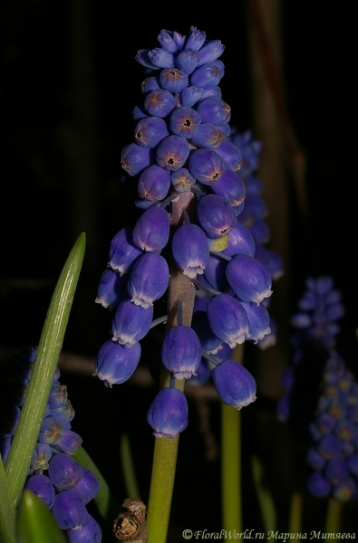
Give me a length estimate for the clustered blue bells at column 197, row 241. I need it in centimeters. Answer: 5.1 centimetres.
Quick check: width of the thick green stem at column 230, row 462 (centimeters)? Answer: 0.3 centimetres.
